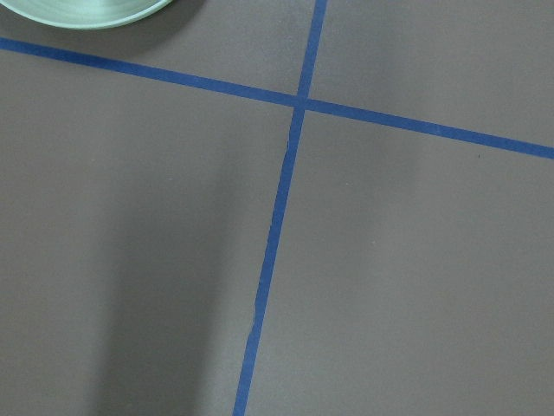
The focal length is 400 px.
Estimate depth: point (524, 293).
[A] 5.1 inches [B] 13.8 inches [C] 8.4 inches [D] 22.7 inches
[B] 13.8 inches
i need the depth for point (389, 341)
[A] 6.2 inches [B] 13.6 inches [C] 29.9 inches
[B] 13.6 inches
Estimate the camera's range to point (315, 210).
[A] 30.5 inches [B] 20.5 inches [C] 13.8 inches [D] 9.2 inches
[C] 13.8 inches
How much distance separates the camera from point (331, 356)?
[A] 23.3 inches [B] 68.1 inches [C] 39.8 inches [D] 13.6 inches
[D] 13.6 inches
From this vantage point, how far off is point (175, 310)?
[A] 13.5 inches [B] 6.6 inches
[A] 13.5 inches
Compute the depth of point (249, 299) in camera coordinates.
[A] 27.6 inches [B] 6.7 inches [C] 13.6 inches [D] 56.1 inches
[C] 13.6 inches
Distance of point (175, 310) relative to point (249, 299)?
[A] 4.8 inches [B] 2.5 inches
[B] 2.5 inches
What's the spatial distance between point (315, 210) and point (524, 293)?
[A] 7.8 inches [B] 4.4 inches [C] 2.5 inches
[A] 7.8 inches
